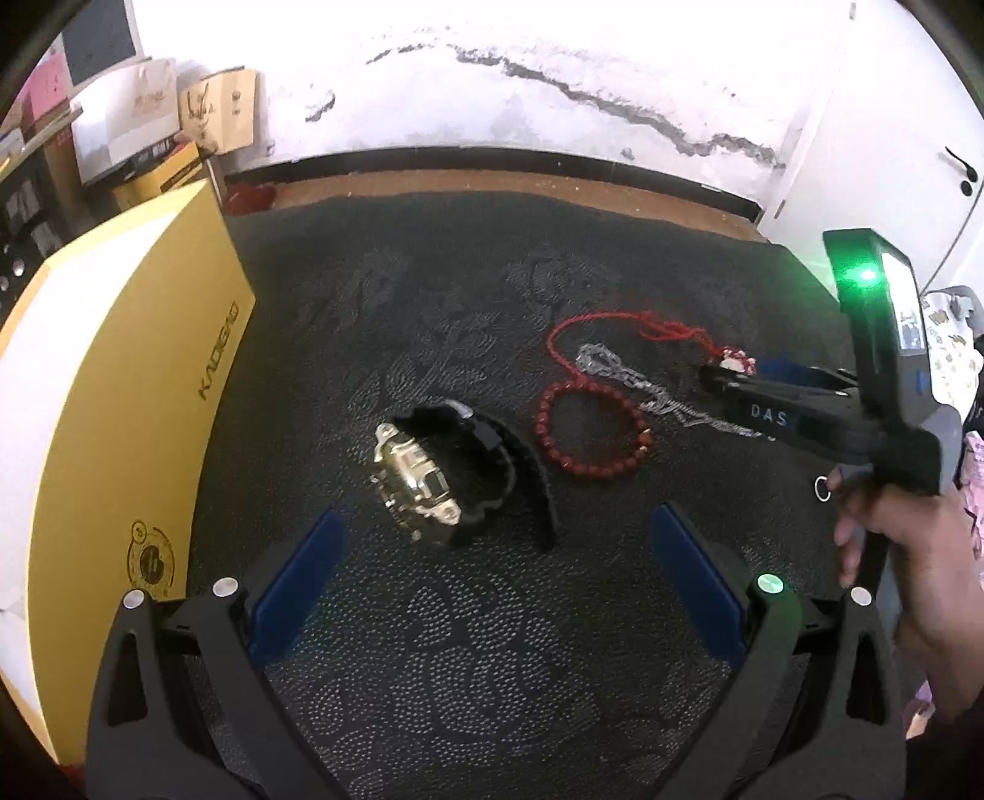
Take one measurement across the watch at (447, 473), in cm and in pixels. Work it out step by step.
Actual size: about 7.6 cm
Opposite edges: (375, 471), (546, 476)
Size in the image = sqrt((546 - 375)^2 + (476 - 471)^2) = 171 px
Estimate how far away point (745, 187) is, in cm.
128.2
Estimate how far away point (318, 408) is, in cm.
20.0
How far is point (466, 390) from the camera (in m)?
0.21
